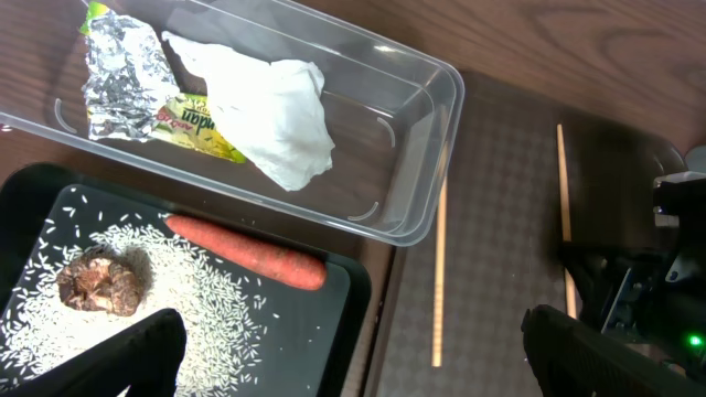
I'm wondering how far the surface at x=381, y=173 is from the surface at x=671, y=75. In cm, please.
Roughly 36.8 centimetres
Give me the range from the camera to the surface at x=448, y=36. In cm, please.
Roughly 36.4 centimetres
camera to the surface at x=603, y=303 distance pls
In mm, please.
Roughly 261 millimetres
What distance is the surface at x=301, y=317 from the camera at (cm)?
Roughly 30.6 centimetres
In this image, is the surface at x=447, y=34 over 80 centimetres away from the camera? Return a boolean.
False
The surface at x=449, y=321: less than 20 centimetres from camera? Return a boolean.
False
